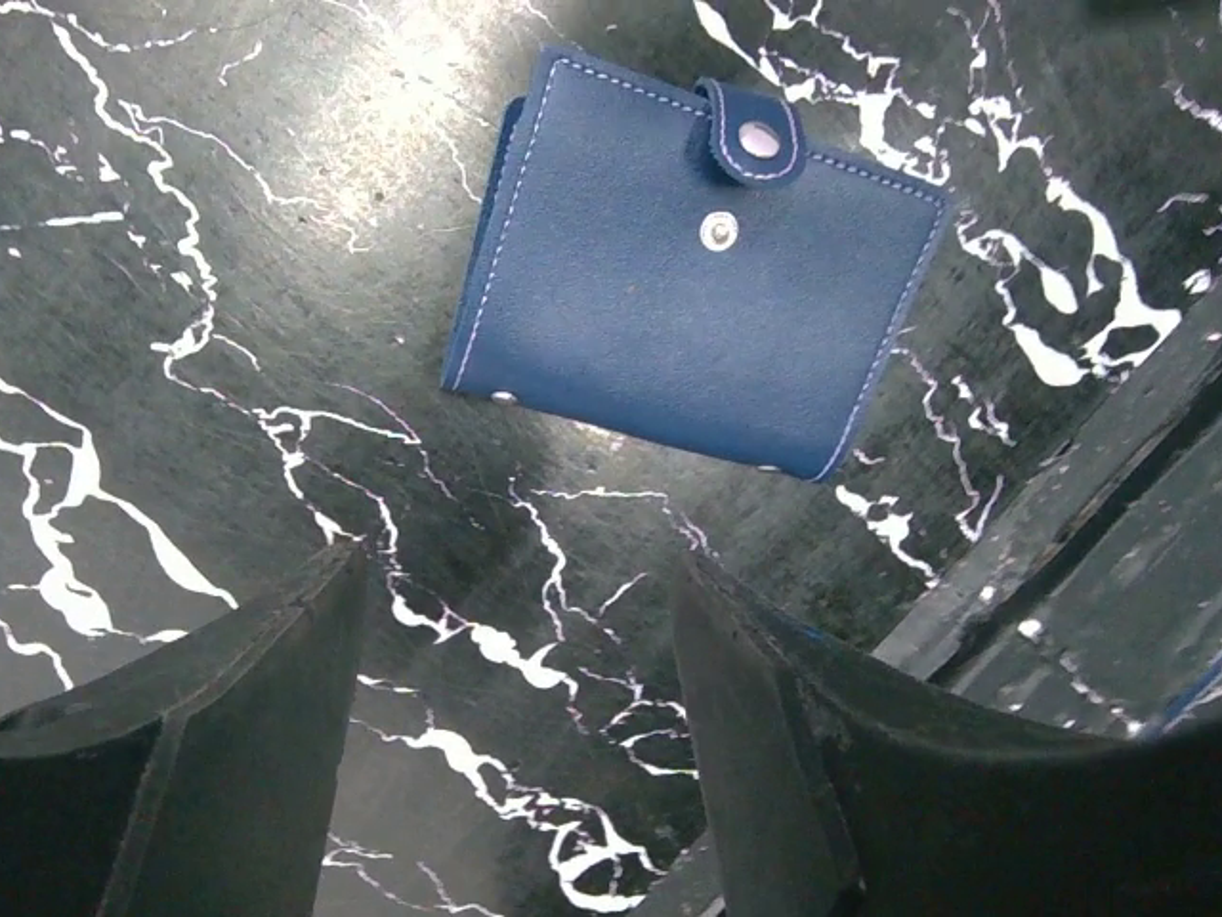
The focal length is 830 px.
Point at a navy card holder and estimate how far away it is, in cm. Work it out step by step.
Pixel: (694, 272)
Edge pixels: (482, 210), (902, 316)
Apparent size = √((902 - 482)² + (316 - 210)²) = 433 px
Real size ≈ 10.5 cm
Depth = focal length × real size / apparent size = 830 × 10.5 / 433 = 20.1 cm
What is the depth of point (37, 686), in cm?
21.8
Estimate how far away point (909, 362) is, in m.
0.226
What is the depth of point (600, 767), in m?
0.242
